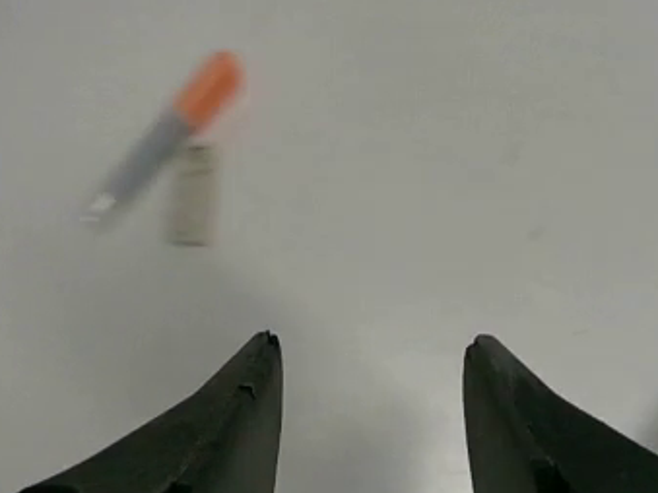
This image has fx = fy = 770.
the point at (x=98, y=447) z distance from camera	392 millimetres
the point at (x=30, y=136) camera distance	432 millimetres
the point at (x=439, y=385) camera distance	388 millimetres
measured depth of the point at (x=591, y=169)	409 millimetres
